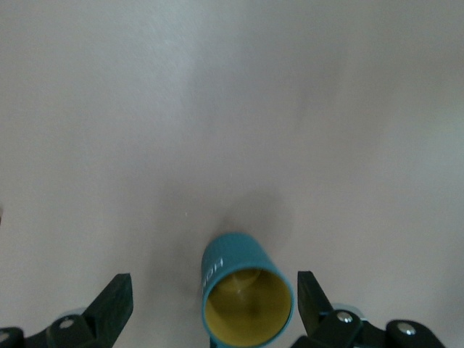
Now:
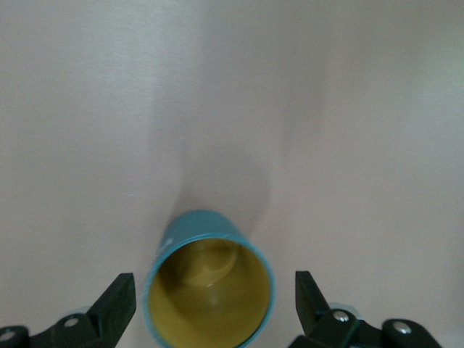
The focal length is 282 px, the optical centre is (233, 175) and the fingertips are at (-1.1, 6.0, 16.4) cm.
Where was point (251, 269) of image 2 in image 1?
[274, 284]
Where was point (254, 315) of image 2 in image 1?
[276, 322]
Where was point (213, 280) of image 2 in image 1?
[240, 287]
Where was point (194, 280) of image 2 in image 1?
[225, 286]
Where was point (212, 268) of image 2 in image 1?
[240, 279]
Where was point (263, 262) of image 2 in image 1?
[285, 281]
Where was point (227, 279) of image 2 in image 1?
[252, 289]
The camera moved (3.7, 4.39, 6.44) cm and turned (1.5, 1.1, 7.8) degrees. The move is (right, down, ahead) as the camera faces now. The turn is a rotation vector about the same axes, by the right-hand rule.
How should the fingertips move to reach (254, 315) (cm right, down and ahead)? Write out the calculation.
Match in image 1: (276, 322)
Lens distortion: small
Without the rotation = (276, 322) rotated by (-1.5, -1.1, -7.8) degrees = (291, 324)
Disparity in x = 291 - 254 = 37 px
Pixels from centre = 291 - 233 = 58 px
Depth = (focal length × move right - pixels from centre × move ahead) / disparity = (282 × 3.7 - 58 × 6.44) / 37 = (1043.4 - 373.52) / 37 = 669.88 / 37 = 18.1 cm
Right of the camera = (x - centre x) × depth / focal length = (254 - 233) × 18.1 / 282 = 1.3 cm
Down from the camera = (y - centre y) × depth / focal length = (315 - 175) × 18.1 / 282 = 9.0 cm
Offset = (right, down, depth) - fingertips = (1.3, 9.0, 18.1) - (-1.1, 6.0, 16.4) = (2.4, 3.0, 1.7) cm
If I closed now, would that point be between the fingertips? no
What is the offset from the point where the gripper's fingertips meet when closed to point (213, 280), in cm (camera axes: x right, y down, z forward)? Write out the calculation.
Match in image 1: (240, 287)
Lens distortion: small
Without the rotation = (240, 287) rotated by (-1.5, -1.1, -7.8) degrees = (250, 294)
Disparity in x = 250 - 213 = 37 px
Pixels from centre = 250 - 233 = 17 px
Depth = (focal length × move right - pixels from centre × move ahead) / disparity = (282 × 3.7 - 17 × 6.44) / 37 = (1043.4 - 109.48) / 37 = 933.92 / 37 = 25.2 cm
Right of the camera = (x - centre x) × depth / focal length = (213 - 233) × 25.2 / 282 = -1.8 cm
Down from the camera = (y - centre y) × depth / focal length = (280 - 175) × 25.2 / 282 = 9.4 cm
Offset = (right, down, depth) - fingertips = (-1.8, 9.4, 25.2) - (-1.1, 6.0, 16.4) = (-0.7, 3.4, 8.8) cm
If I closed now, would that point be between the fingertips? no
